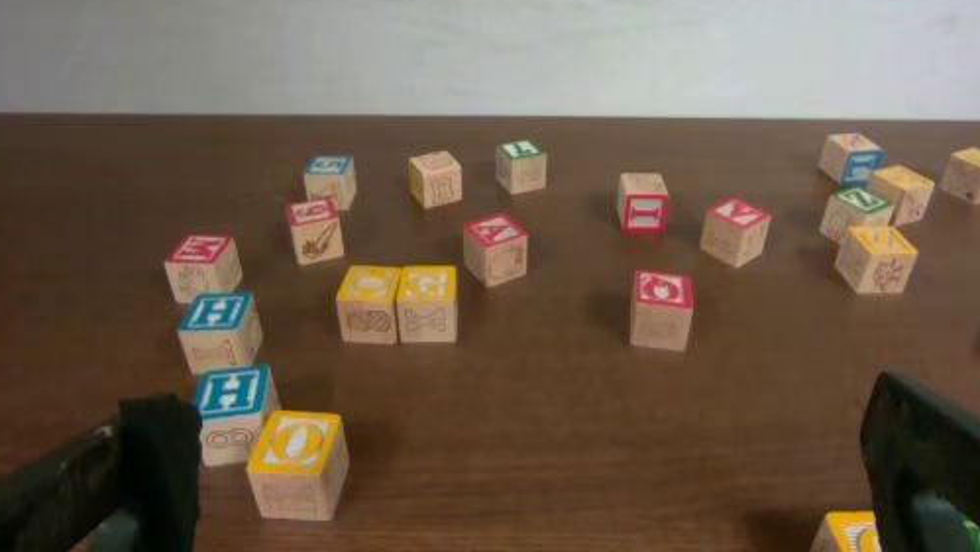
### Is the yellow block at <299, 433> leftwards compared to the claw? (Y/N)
Y

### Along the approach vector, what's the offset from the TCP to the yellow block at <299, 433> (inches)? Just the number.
4.7

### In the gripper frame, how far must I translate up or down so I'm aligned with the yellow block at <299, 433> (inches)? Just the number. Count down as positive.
5.0

